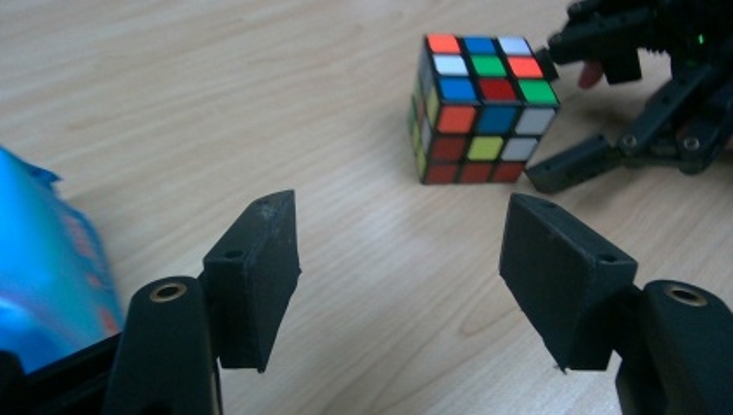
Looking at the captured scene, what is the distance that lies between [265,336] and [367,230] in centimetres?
11.6

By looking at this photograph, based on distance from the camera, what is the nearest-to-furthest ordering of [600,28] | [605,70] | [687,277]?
[687,277], [600,28], [605,70]

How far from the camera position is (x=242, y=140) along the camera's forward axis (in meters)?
0.221

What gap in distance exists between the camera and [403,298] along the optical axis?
0.169 m

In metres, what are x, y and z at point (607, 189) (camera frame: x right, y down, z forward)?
(0.138, -0.011, 0.214)

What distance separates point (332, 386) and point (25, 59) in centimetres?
30.0

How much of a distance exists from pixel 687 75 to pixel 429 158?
0.121 m

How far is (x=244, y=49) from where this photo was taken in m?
0.276

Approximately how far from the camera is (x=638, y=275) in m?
0.183

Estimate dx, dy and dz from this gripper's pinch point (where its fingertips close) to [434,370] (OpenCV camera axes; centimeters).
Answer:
(1.8, 5.9, 3.8)

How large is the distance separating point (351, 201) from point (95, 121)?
0.540ft

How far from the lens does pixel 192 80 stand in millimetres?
251

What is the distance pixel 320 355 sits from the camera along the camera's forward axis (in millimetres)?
153

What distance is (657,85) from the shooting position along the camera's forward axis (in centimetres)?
27.5

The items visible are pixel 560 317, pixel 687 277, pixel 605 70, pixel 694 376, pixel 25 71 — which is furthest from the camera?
pixel 25 71

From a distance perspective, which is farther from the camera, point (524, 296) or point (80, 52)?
point (80, 52)

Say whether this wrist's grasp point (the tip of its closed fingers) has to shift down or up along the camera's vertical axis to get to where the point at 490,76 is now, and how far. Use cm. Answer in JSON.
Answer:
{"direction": "up", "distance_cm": 6.9}

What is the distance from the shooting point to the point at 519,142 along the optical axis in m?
0.186

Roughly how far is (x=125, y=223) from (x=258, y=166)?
71 mm

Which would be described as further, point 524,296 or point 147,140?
point 147,140

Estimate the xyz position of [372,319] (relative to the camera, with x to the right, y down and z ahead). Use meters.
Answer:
(0.003, 0.048, 0.163)

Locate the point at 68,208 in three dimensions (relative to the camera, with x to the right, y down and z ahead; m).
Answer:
(-0.121, 0.000, 0.150)

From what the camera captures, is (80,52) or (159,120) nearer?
(159,120)

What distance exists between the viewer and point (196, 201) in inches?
7.66

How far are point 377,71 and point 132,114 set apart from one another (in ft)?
0.531

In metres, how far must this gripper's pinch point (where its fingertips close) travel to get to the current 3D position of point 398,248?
0.072

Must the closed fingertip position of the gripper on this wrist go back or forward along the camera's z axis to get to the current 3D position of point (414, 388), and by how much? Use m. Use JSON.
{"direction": "forward", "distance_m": 0.034}
